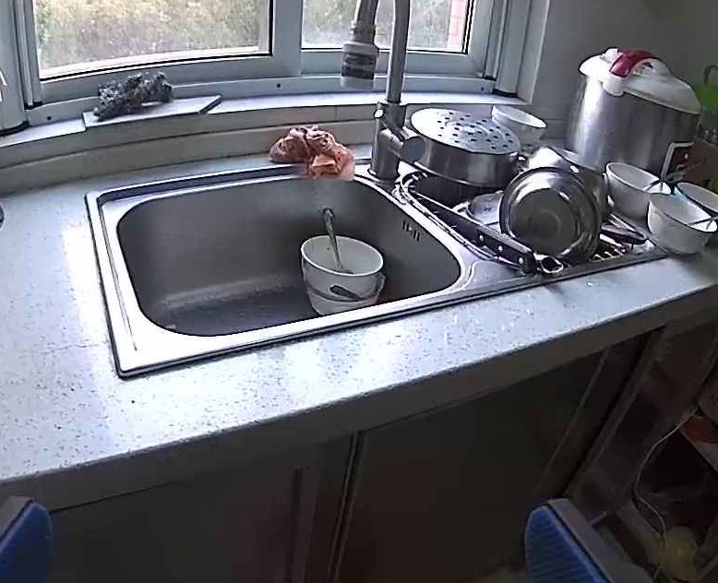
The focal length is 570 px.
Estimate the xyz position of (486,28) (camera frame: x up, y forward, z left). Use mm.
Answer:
(585, 1132, -297)

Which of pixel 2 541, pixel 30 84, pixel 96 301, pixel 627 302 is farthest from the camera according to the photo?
pixel 30 84

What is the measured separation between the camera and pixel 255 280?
2.964ft

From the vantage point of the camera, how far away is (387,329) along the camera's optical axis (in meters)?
0.546

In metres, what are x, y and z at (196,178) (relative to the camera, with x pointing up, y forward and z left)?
(0.172, 0.802, 0.239)

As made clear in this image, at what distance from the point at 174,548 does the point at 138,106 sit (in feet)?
2.131

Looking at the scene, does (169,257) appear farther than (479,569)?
No

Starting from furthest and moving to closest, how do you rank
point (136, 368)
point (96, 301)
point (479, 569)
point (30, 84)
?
point (479, 569) → point (30, 84) → point (96, 301) → point (136, 368)

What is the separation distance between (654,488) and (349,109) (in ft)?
3.541

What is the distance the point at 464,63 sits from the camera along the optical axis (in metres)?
1.169

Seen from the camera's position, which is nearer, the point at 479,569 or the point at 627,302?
the point at 627,302

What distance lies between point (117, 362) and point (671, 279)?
717 millimetres

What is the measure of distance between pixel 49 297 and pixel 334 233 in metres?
0.473

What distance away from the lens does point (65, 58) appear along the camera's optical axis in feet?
2.564

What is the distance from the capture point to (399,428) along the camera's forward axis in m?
0.562

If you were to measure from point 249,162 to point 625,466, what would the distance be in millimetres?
1006

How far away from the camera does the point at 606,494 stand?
116.0 cm

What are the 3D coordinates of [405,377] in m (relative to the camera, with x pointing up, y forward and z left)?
(-0.076, 0.493, -0.042)

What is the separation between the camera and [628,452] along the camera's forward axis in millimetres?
1111

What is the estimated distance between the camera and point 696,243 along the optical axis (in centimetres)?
75.5

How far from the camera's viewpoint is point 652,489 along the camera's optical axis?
114.7 cm

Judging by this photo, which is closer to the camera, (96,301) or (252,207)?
(96,301)

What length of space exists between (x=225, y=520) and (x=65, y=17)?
2.607 ft
